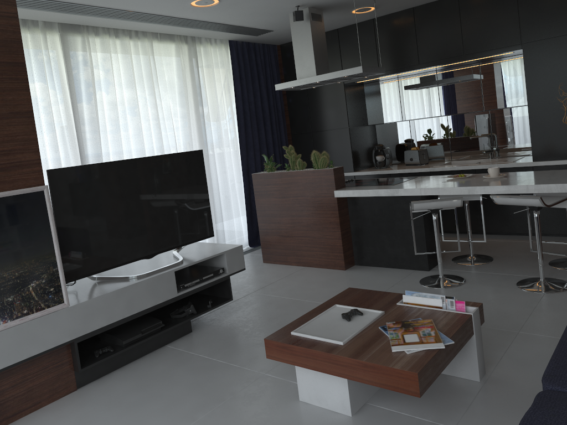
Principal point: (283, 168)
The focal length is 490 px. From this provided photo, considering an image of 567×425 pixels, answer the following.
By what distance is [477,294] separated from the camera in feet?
11.7

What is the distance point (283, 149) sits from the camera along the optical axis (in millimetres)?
6667

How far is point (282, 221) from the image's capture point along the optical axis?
498 centimetres

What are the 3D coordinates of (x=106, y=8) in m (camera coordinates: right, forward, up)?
(-1.47, 4.05, 1.33)

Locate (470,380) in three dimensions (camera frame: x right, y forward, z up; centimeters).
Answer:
(93, 242, -105)

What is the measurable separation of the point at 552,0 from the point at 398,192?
7.83ft

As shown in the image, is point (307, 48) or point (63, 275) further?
point (307, 48)

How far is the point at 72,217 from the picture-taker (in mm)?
3030

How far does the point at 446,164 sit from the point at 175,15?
11.3 ft

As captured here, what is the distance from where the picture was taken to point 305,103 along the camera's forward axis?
6.48 m

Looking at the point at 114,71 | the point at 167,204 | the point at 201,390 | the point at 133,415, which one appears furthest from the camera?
the point at 114,71

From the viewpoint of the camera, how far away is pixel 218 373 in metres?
2.83

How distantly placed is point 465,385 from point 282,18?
156 inches

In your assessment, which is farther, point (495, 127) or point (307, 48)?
point (495, 127)

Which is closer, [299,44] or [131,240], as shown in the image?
[131,240]

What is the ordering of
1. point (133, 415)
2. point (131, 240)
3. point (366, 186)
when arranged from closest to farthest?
point (133, 415)
point (131, 240)
point (366, 186)

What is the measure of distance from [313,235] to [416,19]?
105 inches

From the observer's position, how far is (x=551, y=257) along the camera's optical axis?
4.21m

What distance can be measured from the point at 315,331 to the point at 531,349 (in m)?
1.23

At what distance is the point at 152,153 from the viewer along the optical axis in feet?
16.7

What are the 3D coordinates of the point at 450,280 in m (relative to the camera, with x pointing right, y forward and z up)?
(1.33, 3.88, -0.88)

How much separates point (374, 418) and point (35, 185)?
2133mm

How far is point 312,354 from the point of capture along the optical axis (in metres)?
2.22
